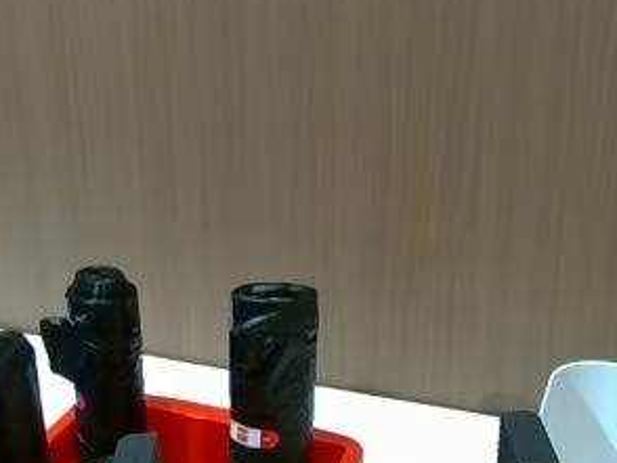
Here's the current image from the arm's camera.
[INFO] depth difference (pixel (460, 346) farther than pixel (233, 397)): 0.180 m.
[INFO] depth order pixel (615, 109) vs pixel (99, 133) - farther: Pixel (99, 133).
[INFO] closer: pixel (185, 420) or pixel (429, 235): Pixel (185, 420).
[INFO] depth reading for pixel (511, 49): 0.529 m.
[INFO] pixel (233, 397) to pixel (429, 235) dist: 0.217 m.
